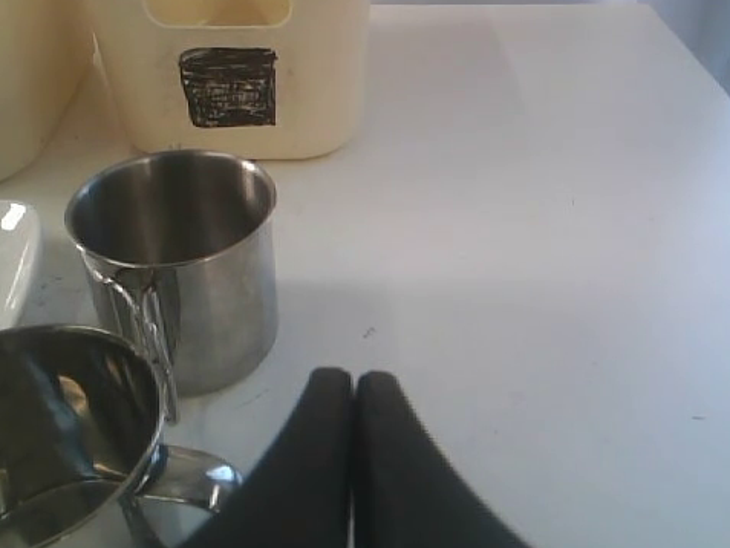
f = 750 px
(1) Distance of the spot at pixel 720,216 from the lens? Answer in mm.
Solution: Around 429 mm.
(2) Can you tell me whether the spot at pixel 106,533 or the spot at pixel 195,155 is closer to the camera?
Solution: The spot at pixel 106,533.
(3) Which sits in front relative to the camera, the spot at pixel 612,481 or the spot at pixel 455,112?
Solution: The spot at pixel 612,481.
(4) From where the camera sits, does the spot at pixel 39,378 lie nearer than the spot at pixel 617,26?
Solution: Yes.
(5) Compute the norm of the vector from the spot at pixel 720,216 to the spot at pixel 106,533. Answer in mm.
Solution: Around 362 mm.
